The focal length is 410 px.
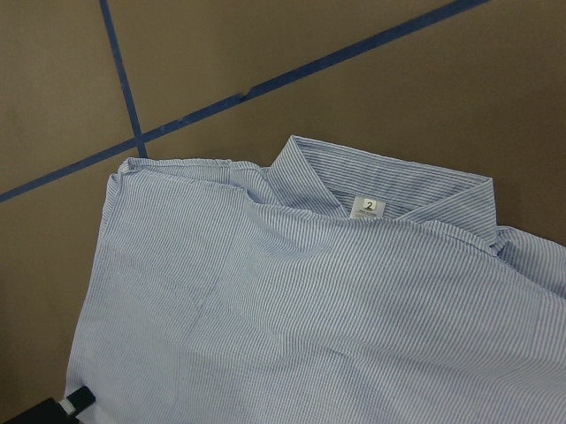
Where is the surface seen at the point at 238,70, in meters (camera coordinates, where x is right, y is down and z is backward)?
(-0.042, -0.129, -0.375)

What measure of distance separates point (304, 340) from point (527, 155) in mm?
223

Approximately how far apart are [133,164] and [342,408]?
0.988 ft

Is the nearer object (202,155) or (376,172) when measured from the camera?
(376,172)

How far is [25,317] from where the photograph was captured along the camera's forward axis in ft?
1.65

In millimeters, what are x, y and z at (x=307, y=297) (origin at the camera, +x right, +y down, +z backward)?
(19, 71, -333)

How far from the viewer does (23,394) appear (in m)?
0.51

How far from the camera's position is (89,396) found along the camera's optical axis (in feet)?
1.41

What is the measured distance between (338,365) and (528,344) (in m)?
0.14

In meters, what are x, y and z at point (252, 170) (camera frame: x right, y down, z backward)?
(-0.026, -0.033, -0.341)

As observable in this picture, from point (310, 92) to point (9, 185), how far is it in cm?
39.8

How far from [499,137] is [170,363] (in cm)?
35.9

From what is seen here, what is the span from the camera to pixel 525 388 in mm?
296

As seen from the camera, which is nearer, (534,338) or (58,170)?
(534,338)

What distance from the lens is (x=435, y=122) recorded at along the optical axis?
0.32 meters

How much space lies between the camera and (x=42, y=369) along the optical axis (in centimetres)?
49.5

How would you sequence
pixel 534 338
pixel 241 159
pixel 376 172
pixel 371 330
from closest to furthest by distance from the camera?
pixel 534 338 → pixel 371 330 → pixel 376 172 → pixel 241 159

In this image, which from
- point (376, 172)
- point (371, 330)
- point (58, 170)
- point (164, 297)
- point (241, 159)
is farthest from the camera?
point (58, 170)

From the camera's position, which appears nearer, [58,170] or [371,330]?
[371,330]

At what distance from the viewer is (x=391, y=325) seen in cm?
30.9

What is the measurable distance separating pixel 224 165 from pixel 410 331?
205 mm

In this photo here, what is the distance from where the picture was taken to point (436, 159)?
324 millimetres

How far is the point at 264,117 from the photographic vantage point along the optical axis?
370 mm
